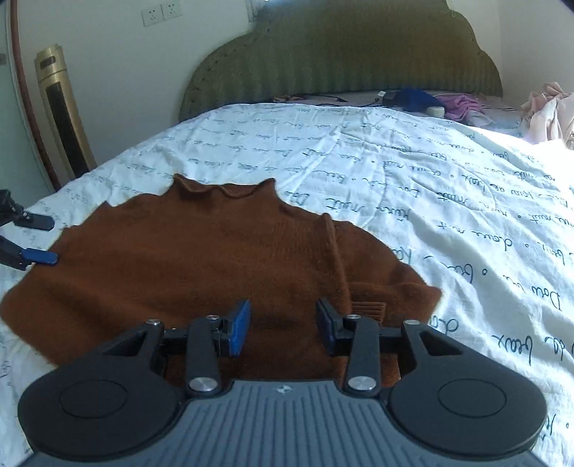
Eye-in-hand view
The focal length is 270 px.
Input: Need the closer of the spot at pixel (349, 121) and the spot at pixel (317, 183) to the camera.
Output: The spot at pixel (317, 183)
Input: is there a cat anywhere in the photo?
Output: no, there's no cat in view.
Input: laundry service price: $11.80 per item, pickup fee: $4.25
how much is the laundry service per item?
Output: it's $11.80 per item.
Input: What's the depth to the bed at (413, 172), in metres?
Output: Around 0.354 metres
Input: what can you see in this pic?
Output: there's a brown garment on a bed with a patterned white sheet, a curved headboard, some cloths at the back, a tall tan and dark column on the left, wall switches, and black grippers with blue tips.
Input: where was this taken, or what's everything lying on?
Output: a bed with a patterned white sheet
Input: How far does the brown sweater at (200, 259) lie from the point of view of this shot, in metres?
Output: Around 0.247 metres
